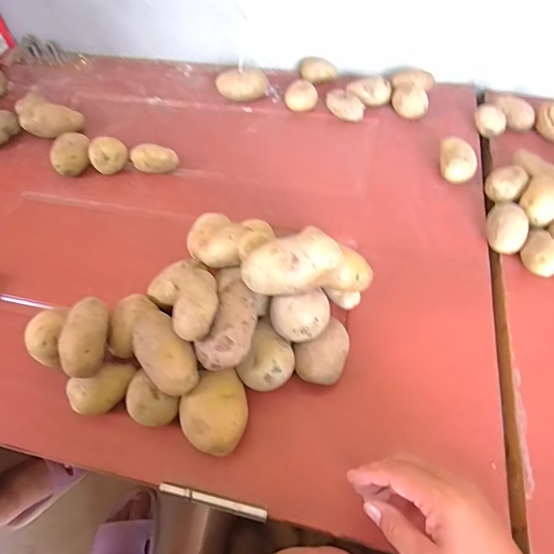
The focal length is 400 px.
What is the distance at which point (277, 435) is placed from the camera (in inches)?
16.14

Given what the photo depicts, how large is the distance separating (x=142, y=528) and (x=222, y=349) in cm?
50.7

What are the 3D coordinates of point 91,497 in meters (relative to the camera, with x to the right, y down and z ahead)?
(-0.336, 0.400, 0.732)

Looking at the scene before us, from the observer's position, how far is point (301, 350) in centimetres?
42.8

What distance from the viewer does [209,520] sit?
0.510 metres

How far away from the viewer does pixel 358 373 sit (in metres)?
0.451

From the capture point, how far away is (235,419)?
0.385 metres

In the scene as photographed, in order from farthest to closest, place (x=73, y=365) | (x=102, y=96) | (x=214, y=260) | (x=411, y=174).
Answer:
(x=102, y=96) → (x=411, y=174) → (x=214, y=260) → (x=73, y=365)

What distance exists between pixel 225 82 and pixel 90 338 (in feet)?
1.799

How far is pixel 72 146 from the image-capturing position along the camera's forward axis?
63.0cm

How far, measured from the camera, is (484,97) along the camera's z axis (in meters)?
0.754

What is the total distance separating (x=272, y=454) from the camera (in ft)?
1.318

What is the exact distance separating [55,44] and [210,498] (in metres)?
0.976

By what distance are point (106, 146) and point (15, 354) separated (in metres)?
0.336

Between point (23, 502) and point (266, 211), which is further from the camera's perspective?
point (23, 502)

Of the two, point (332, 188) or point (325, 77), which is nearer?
point (332, 188)

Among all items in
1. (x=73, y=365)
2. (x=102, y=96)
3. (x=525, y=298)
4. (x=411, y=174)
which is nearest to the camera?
(x=73, y=365)

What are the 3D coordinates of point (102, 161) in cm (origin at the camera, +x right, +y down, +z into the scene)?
(-27.4, -18.1, 63.2)

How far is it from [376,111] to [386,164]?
14.2 centimetres

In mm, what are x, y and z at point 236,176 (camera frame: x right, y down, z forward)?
(-65, -162, 650)

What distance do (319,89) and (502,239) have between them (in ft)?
1.522

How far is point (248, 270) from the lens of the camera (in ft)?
1.287

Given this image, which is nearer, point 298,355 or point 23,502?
point 298,355
